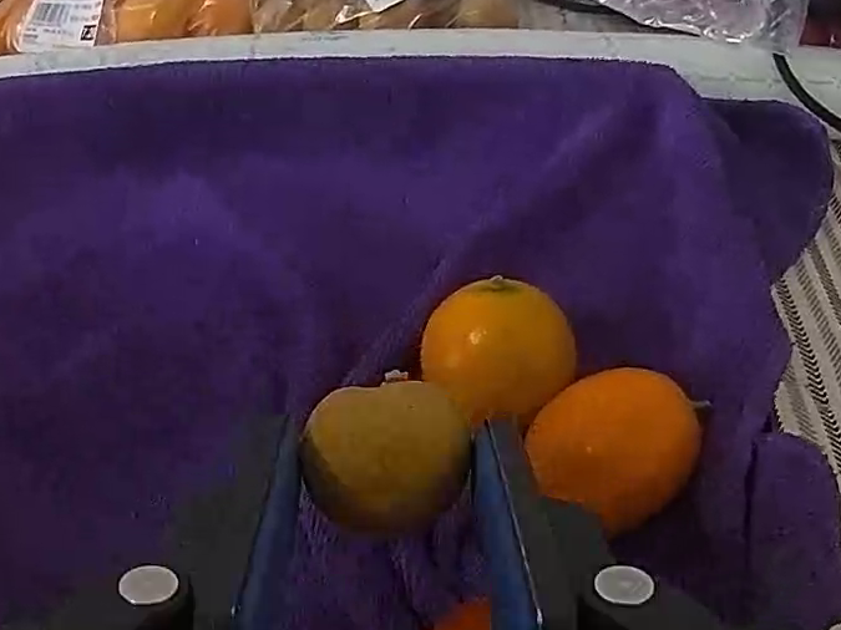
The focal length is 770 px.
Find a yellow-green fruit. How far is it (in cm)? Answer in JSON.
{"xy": [380, 452], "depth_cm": 11.2}
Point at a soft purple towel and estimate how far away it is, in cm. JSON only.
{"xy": [82, 272], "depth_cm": 21.7}
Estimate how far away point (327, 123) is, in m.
0.239
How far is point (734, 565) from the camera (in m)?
0.117
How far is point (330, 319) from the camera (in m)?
0.188
